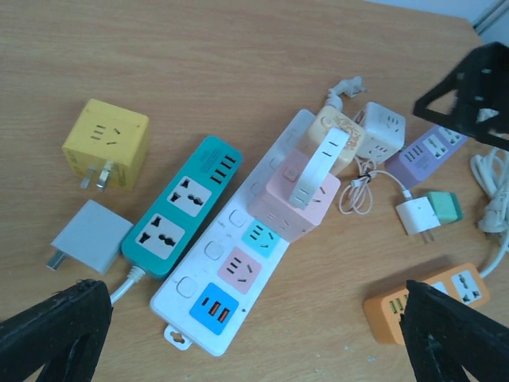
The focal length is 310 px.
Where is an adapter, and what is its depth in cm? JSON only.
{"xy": [105, 147], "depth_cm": 27.6}
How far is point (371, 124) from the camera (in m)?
0.395
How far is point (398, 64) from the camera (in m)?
0.570
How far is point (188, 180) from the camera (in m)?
0.318
